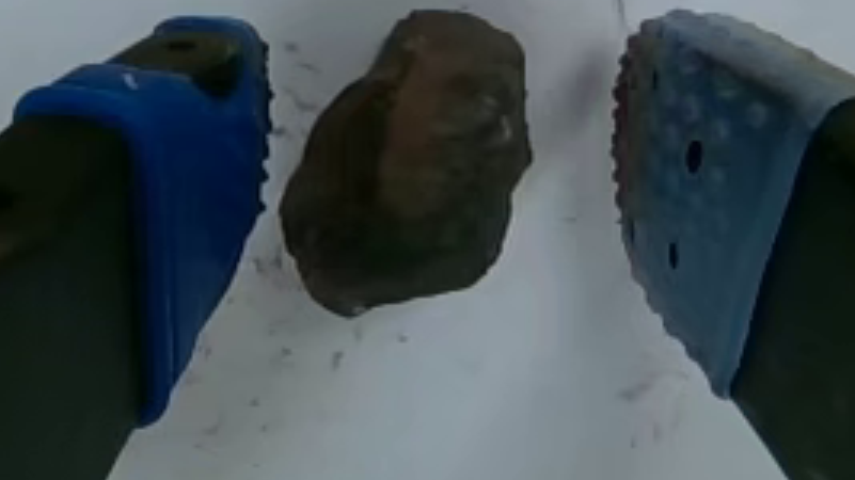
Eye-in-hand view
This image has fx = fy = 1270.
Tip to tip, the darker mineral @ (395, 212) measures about 3.1 centimeters.
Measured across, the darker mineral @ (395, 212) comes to 2.1 centimeters.
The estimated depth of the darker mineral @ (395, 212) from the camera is 11.6 centimeters.
